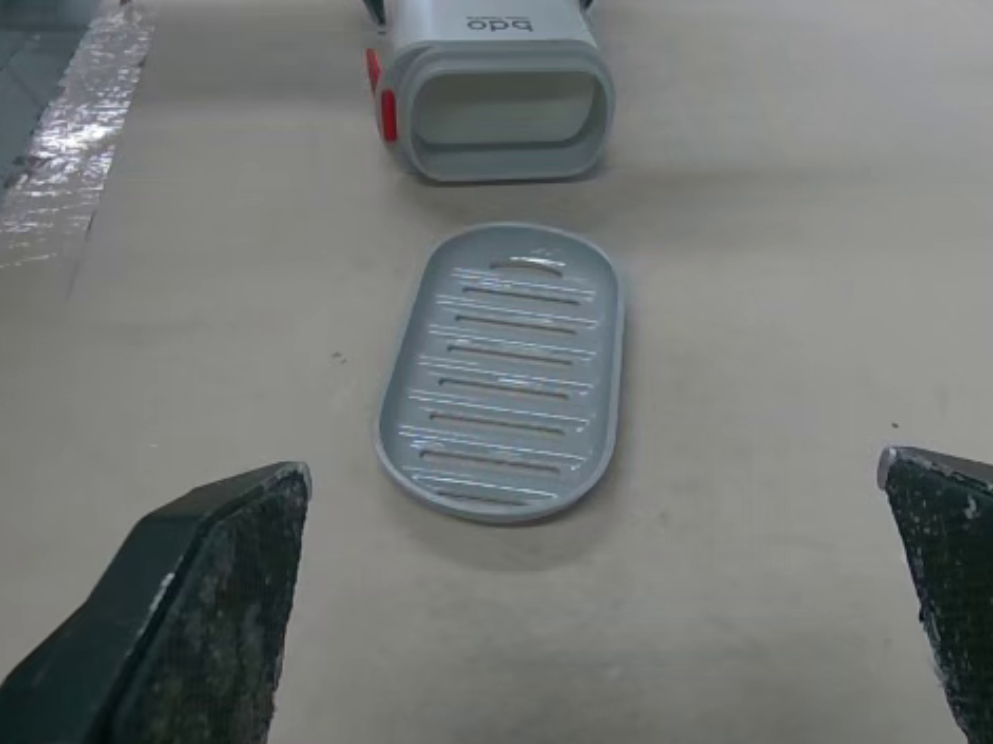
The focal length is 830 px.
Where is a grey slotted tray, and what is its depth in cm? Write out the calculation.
Position in the image: (498, 414)
Edge pixels: (401, 342), (616, 404)
Size in the image = sqrt((616 - 401)^2 + (404 - 342)^2) = 224 px
Real size ≈ 5.6 cm
Distance = focal length * real size / size in the image = 830 * 5.6 / 224 = 20.8 cm
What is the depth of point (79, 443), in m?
0.18
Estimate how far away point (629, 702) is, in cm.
15.6
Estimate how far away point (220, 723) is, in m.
0.07
